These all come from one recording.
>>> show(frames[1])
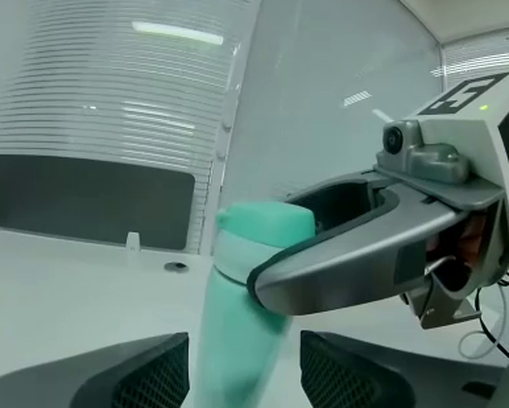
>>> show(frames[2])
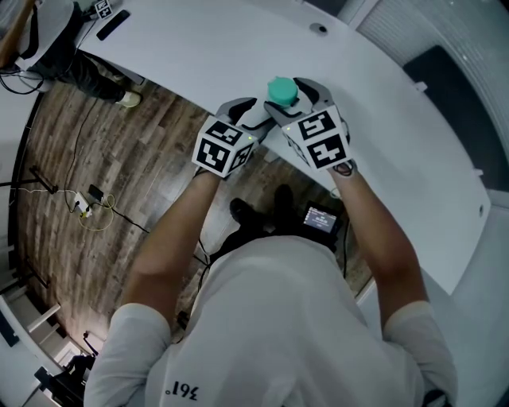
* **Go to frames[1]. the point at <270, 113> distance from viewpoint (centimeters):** 66.9
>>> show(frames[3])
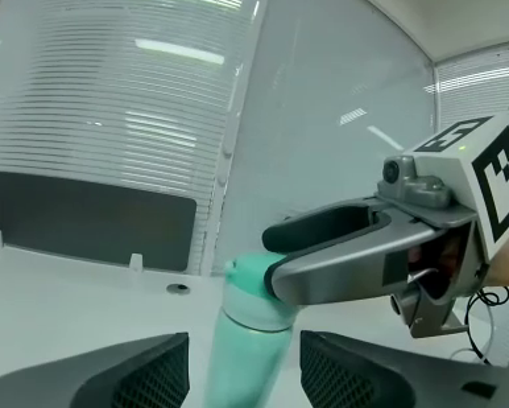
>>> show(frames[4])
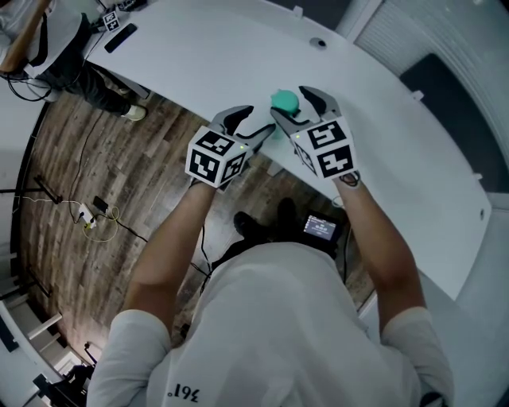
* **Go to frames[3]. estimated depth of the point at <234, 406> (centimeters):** 11.2
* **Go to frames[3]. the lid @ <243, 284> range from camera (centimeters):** 12.0
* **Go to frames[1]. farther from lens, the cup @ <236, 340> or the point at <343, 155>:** point at <343, 155>
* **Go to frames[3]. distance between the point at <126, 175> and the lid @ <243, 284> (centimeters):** 61.8
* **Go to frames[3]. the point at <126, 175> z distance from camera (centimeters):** 56.8
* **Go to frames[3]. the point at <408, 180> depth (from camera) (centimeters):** 12.8
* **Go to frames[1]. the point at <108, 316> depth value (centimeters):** 25.2
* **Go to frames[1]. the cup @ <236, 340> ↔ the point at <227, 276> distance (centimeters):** 4.0
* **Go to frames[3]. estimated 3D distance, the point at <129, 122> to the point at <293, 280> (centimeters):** 69.7
